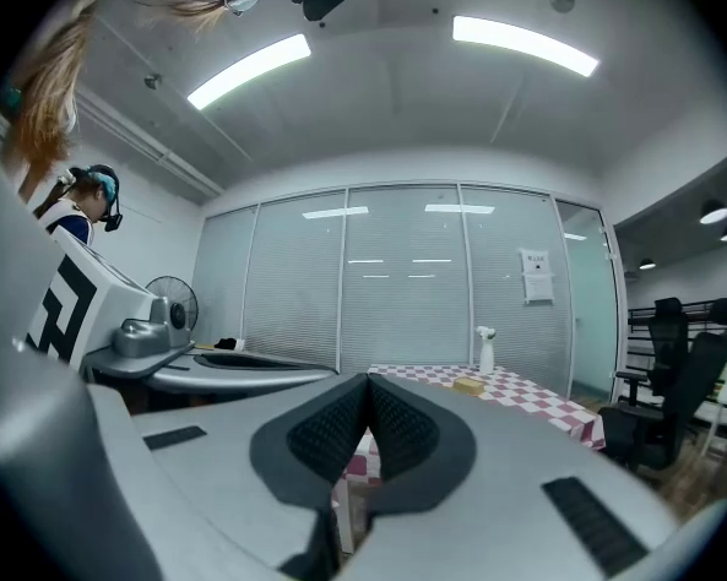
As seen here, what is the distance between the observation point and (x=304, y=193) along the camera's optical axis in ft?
5.851

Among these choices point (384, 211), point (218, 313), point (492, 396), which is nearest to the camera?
point (492, 396)

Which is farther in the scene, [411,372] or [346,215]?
[346,215]

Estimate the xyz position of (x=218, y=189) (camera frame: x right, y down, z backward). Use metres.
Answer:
(-2.082, -1.418, -2.061)

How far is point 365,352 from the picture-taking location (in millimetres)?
1471

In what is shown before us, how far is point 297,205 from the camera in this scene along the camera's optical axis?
1.801 m

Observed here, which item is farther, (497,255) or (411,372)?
(497,255)

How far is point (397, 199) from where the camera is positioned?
1.582 meters

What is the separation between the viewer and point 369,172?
167.6 cm

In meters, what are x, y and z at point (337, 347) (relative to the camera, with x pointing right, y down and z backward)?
(-0.218, 0.479, -1.514)

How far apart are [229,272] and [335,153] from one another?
1811 mm

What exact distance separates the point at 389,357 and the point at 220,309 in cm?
192.6

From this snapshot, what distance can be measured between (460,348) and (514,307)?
0.585m

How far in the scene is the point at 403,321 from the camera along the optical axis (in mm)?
1440

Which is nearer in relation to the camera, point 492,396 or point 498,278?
point 492,396

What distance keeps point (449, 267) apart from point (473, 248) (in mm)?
286

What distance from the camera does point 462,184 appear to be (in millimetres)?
1452

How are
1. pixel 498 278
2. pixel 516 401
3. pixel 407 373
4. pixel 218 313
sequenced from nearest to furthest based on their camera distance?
pixel 516 401
pixel 407 373
pixel 498 278
pixel 218 313

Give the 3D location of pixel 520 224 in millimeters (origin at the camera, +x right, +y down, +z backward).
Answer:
(1436, -598, -1313)

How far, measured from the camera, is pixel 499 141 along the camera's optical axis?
4.612ft

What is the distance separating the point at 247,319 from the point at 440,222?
6.906ft

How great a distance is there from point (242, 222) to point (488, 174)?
2.783 metres

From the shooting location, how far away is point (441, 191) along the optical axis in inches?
59.29
